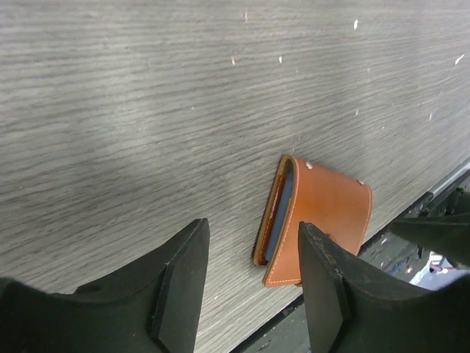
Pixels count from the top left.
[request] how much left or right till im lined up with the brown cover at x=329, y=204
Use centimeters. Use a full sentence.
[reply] Laterally, the brown cover at x=329, y=204 lies away from the gripper tips by 5.0 centimeters to the right.
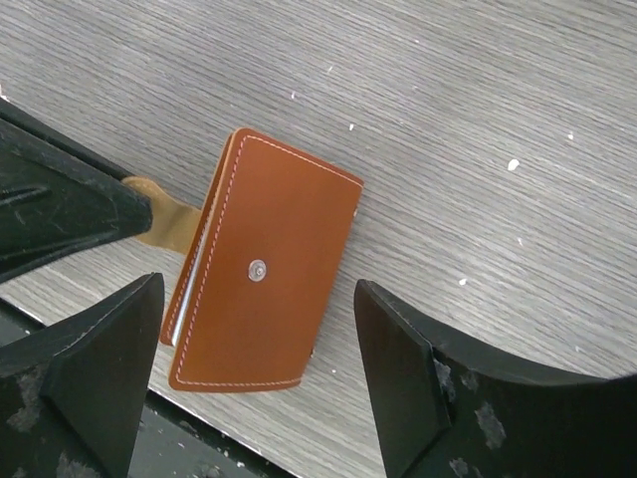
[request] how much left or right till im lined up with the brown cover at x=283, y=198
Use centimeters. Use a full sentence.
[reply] Laterally, the brown cover at x=283, y=198 lies away from the gripper tips by 1.1 centimeters to the right.
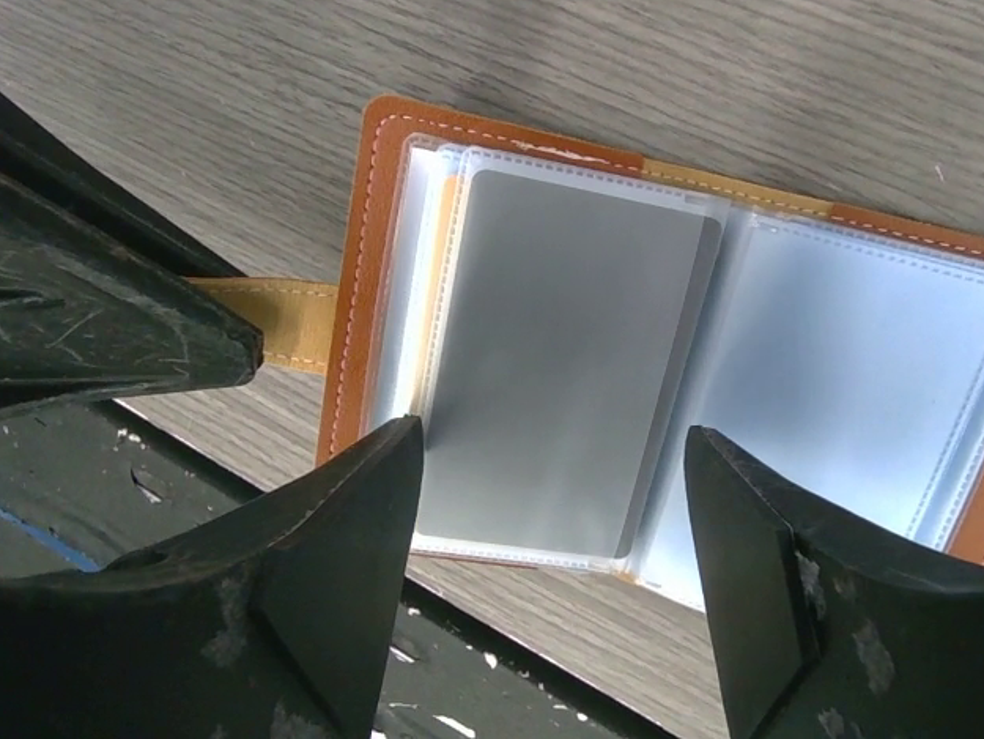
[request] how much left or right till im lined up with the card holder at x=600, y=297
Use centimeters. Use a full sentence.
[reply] Laterally, the card holder at x=600, y=297 lies away from the gripper tips by 1.1 centimeters to the right.
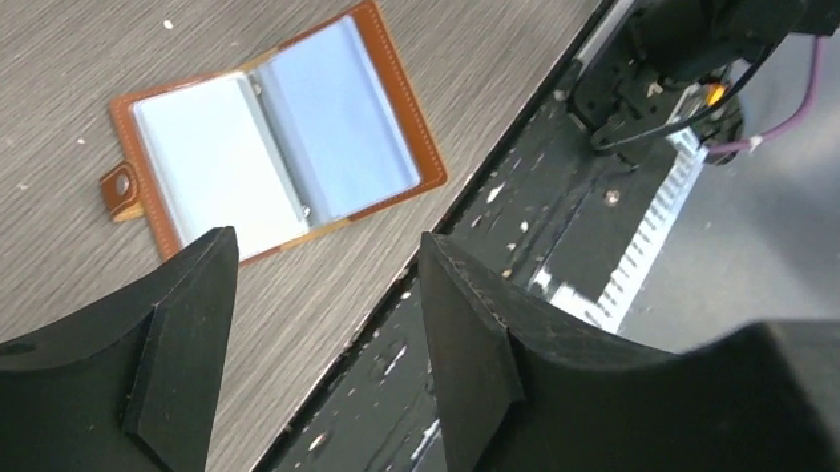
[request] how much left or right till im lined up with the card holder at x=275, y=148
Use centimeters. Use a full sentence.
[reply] Laterally, the card holder at x=275, y=148 lies away from the gripper tips by 2.9 centimeters to the left.
